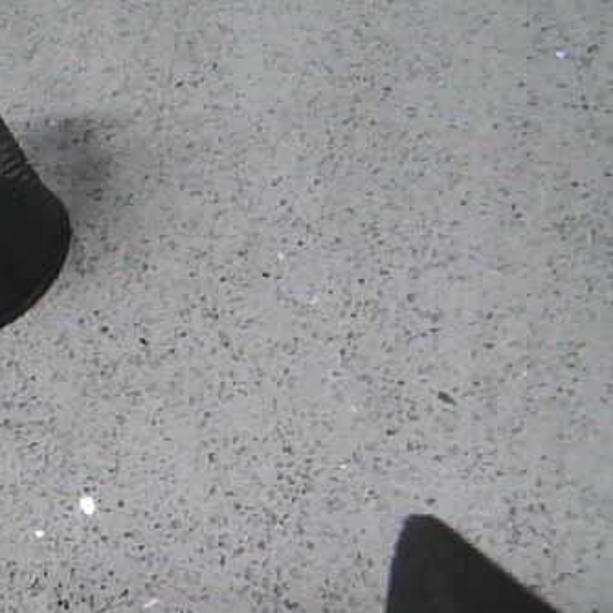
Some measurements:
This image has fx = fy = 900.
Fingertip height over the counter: 5.6 inches
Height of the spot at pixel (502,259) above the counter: 0.0 inches
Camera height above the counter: 9.9 inches
